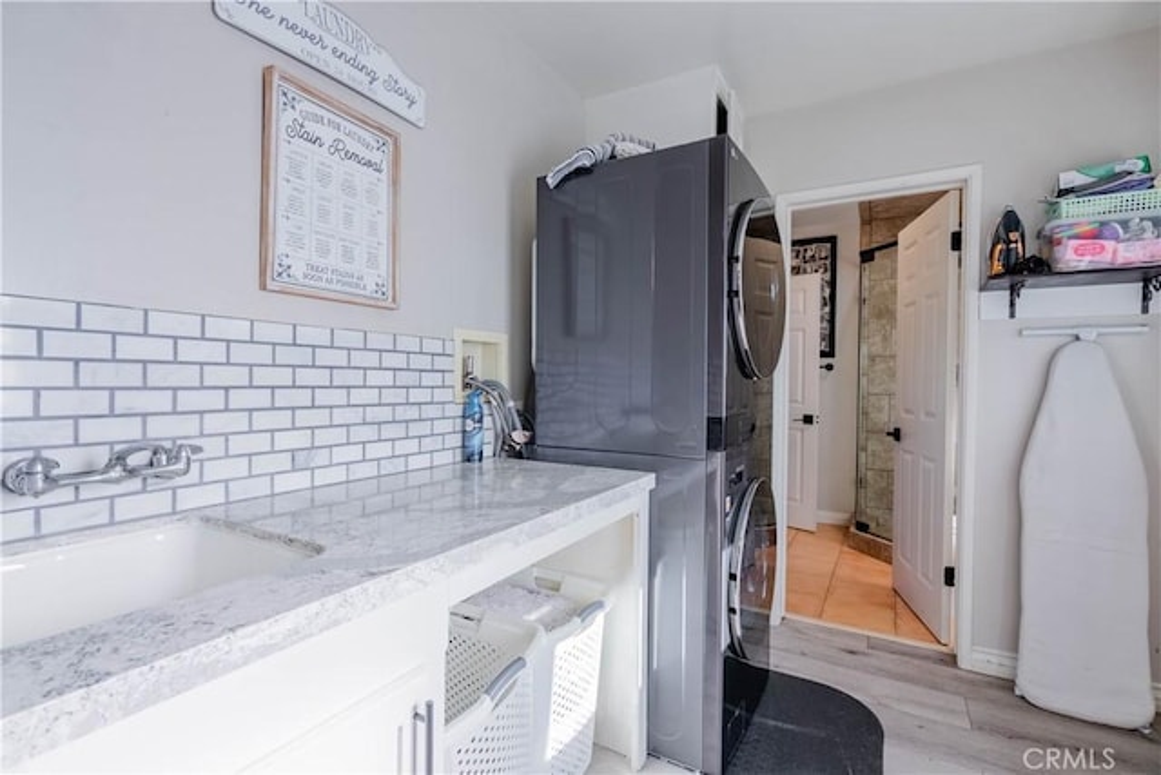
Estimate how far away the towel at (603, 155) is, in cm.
168.2
